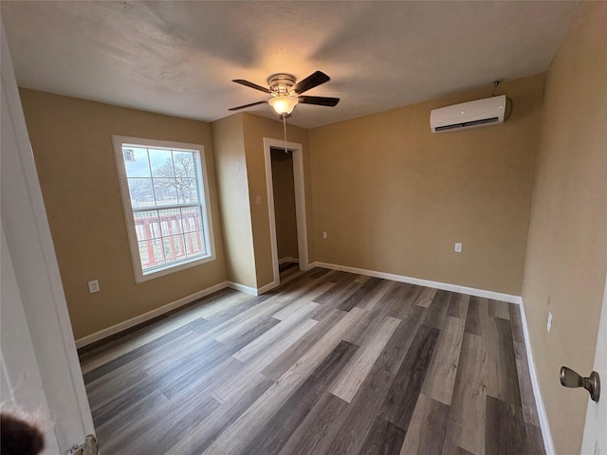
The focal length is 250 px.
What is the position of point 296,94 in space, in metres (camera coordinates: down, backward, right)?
(-1.11, -2.10, -0.06)

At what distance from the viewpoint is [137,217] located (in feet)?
9.29

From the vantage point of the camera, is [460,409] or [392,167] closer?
[460,409]

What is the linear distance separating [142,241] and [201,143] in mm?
1425

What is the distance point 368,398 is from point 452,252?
2151mm

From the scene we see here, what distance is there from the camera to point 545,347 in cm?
156

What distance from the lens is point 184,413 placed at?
5.42ft

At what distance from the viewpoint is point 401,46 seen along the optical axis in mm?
1775

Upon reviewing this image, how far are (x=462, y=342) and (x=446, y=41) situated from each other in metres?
2.37

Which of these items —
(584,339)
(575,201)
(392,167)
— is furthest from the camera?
(392,167)

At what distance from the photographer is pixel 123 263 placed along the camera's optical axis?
2.71 meters

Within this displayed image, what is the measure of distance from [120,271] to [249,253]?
1411 mm

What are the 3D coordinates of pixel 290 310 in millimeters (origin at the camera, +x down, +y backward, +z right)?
(967, -2938, -149)

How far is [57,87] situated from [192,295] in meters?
2.47

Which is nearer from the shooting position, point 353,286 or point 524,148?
point 524,148

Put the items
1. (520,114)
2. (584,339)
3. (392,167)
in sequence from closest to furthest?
(584,339) → (520,114) → (392,167)

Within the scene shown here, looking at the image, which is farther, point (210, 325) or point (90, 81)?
point (210, 325)

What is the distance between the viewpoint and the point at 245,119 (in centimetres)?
308

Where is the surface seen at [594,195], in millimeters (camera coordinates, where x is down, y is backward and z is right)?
(-133, -1059, 1220)

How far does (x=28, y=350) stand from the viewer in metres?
0.39

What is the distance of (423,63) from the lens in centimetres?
204

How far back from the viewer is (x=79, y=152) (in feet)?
7.79

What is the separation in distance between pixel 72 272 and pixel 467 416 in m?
3.36
